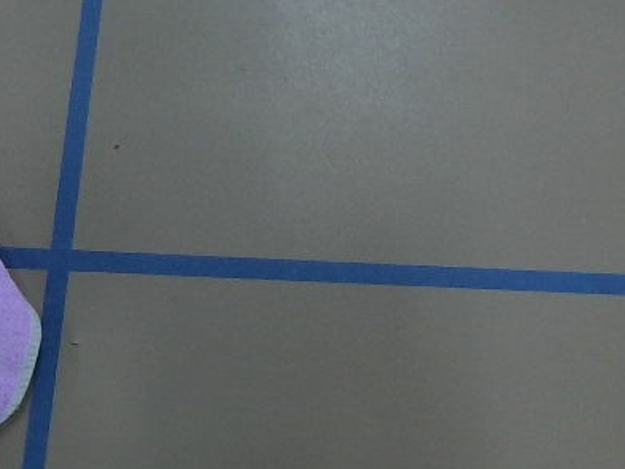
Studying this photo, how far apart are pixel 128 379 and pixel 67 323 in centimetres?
3.8

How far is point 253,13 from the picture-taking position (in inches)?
14.73

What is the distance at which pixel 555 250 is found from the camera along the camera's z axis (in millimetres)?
356

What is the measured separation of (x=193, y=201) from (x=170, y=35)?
0.288 ft

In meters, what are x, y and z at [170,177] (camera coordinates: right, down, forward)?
(-0.069, -0.028, 0.353)

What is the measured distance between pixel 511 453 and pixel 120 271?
197 millimetres

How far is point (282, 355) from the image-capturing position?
338 mm

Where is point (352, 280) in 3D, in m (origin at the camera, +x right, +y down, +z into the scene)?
(0.019, 0.022, 0.347)

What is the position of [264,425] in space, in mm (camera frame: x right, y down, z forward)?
(-22, 86, 331)

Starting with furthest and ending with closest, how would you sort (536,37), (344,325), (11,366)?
(536,37) → (344,325) → (11,366)

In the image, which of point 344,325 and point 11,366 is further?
point 344,325

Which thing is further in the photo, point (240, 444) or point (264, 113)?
point (264, 113)

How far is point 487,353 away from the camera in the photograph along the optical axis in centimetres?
34.4

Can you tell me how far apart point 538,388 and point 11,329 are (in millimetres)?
237

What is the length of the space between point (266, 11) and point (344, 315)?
0.524 feet

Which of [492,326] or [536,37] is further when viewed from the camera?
[536,37]

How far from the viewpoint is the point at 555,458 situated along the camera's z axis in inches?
13.21

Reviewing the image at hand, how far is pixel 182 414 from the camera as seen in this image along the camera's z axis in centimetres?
33.0

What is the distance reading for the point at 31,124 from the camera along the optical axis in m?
0.355

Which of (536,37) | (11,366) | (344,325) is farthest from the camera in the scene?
(536,37)

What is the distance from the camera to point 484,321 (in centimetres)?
34.7

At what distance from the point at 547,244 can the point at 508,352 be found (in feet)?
0.183

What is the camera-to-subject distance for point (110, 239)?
345mm
